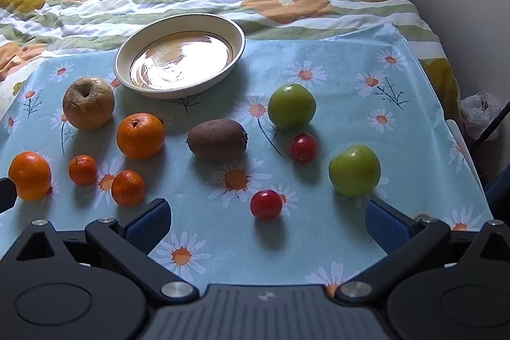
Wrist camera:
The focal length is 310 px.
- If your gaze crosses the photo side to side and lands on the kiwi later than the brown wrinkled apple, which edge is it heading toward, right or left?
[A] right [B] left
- A
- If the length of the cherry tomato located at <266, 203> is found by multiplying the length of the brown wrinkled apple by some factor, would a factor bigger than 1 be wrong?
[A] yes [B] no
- A
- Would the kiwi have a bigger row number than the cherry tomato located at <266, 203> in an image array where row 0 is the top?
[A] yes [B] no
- B
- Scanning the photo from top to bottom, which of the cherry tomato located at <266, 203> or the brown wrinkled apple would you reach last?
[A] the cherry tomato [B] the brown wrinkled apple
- A
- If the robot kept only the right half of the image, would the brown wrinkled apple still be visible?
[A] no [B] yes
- A
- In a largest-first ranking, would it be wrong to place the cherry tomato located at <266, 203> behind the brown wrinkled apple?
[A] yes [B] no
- B
